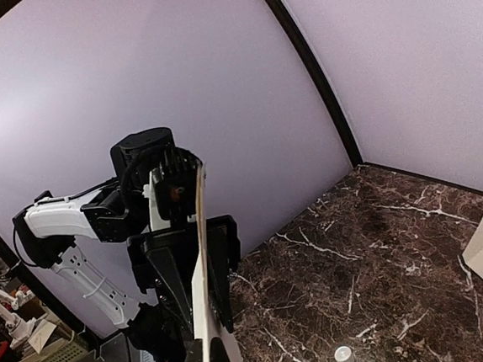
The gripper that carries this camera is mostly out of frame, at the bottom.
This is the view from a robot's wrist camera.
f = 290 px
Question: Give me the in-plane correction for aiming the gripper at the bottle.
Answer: 0.177 m to the right and 0.222 m down

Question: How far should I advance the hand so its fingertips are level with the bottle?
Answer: 0.126 m

